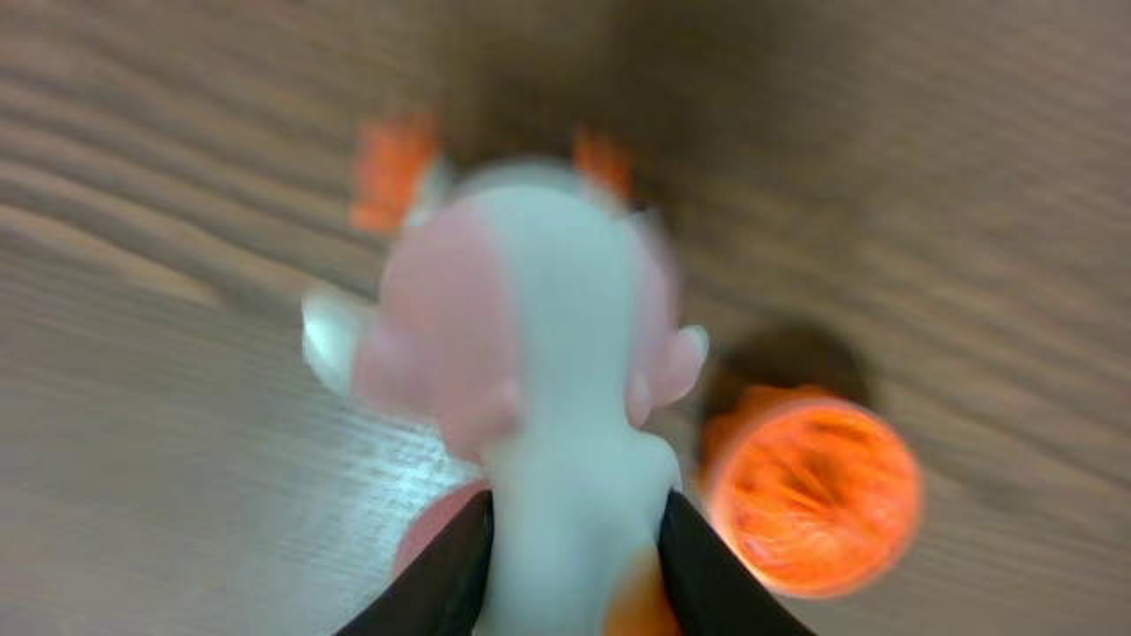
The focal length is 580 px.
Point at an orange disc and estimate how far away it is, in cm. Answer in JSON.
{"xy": [815, 488], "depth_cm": 14.3}
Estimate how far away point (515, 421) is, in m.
0.09
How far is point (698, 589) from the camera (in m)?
0.07
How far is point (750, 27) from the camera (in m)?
0.15
